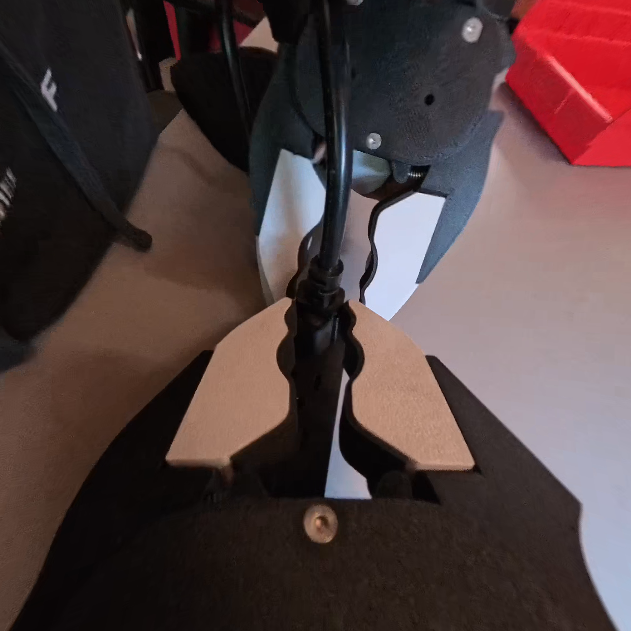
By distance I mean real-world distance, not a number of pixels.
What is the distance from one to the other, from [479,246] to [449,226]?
15.4 cm

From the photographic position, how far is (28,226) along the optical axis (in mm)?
157

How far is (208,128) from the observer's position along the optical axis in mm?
264

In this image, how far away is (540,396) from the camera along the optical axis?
0.633 feet

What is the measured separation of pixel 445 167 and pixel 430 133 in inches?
0.58

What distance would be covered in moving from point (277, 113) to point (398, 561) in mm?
145

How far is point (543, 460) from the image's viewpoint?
0.172m

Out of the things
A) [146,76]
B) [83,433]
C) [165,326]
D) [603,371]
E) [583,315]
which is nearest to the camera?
[83,433]

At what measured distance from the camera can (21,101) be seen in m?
0.136

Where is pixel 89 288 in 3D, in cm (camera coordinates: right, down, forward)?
(-14.5, -1.7, 19.0)

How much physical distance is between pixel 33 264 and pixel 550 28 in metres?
0.609

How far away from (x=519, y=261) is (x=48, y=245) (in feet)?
1.123

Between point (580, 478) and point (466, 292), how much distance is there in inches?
5.40

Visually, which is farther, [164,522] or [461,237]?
[461,237]

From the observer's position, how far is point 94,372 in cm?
16.7

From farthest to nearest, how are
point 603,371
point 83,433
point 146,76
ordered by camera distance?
point 146,76
point 603,371
point 83,433

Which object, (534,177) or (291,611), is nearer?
(291,611)

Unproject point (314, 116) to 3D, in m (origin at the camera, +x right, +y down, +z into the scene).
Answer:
(0.000, -0.077, 0.113)

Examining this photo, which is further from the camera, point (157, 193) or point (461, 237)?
point (461, 237)

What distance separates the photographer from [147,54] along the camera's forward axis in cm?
65.5

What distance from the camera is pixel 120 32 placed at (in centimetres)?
18.7

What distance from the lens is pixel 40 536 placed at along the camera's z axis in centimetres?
13.2

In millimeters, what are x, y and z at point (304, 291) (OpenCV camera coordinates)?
(-4, -11, 129)
